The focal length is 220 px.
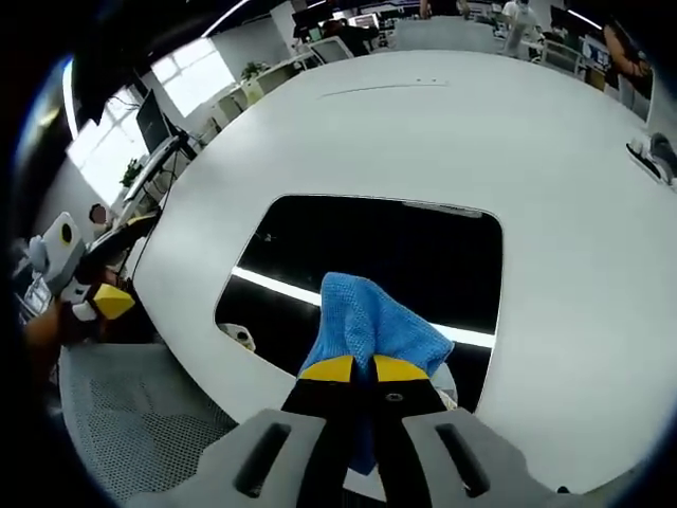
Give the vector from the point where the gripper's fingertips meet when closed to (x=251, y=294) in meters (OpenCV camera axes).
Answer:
(-0.099, -0.022, 0.056)

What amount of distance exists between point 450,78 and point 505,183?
373 mm

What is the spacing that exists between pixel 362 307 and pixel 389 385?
5.2 centimetres

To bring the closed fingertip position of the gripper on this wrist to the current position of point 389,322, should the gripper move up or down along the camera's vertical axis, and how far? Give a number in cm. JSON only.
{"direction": "up", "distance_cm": 1.9}

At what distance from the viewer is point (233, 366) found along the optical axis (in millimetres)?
156

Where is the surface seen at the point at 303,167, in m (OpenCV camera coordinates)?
(-0.060, -0.117, 0.269)

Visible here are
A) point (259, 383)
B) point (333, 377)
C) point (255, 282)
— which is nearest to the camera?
point (333, 377)

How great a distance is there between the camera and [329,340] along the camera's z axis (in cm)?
12.4

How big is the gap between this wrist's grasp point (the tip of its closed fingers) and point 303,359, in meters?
0.048

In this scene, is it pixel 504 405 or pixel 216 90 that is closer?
pixel 504 405

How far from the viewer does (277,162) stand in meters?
0.300

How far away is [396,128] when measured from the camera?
259mm

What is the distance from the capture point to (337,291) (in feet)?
0.428

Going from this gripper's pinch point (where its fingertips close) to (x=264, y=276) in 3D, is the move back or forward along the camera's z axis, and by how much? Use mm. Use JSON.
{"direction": "forward", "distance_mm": 61}

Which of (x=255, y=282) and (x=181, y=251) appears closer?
(x=255, y=282)

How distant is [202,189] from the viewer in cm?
36.1

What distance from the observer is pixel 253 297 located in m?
0.182

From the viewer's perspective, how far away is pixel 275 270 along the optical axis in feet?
0.620

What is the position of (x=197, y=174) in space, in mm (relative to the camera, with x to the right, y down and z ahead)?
(-386, -213, 441)

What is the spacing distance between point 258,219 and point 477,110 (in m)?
0.352

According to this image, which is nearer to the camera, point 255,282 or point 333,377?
point 333,377

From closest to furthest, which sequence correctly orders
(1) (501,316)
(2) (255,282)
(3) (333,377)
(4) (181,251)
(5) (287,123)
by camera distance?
(3) (333,377), (1) (501,316), (2) (255,282), (4) (181,251), (5) (287,123)

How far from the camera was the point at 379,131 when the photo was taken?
0.873 feet

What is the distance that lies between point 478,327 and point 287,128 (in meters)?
0.437

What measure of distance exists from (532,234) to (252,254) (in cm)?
25.8

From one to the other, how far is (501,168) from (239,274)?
28.8 cm

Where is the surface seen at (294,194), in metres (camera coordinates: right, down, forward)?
(-0.061, -0.071, 0.238)
